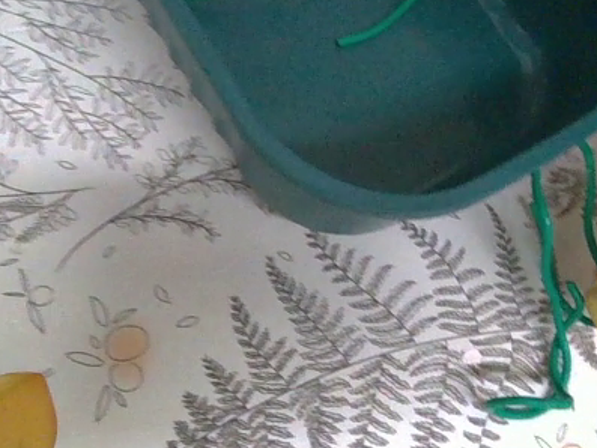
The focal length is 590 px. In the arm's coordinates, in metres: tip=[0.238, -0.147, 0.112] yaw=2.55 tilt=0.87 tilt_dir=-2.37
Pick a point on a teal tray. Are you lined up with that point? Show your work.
Teal tray: pixel (545, 27)
Where the gripper would land if it went straight down: (251, 411)
Offset right in the picture ≈ 0.113 m
Offset up in the picture ≈ 0.147 m
Picture right, in the arm's axes = (cos(yaw), sin(yaw)) = (cos(2.55), sin(2.55)) = (-0.830, 0.558)
Picture up, in the arm's axes = (-sin(yaw), cos(yaw)) = (-0.558, -0.830)
Move = offset right × picture right + offset up × picture up = 0.113 × (-0.830, 0.558) + 0.147 × (-0.558, -0.830) = (-0.176, -0.059) m
Target = tip + move = (0.238, -0.147) + (-0.176, -0.059) = (0.062, -0.206) m
Distance to move = √((-0.176)² + (-0.059)²) = 0.186 m
Lined up (within 0.02 m)? 0.186 ≥ 0.02, so no
